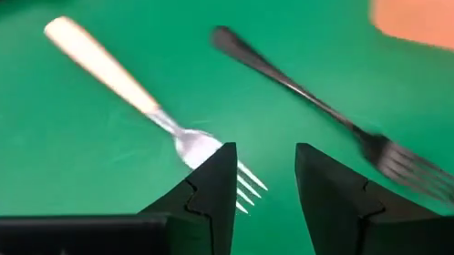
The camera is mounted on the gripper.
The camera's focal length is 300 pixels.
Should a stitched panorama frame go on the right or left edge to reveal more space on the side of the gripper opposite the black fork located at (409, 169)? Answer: Left
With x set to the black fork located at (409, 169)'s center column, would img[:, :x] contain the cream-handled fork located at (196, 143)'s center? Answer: Yes
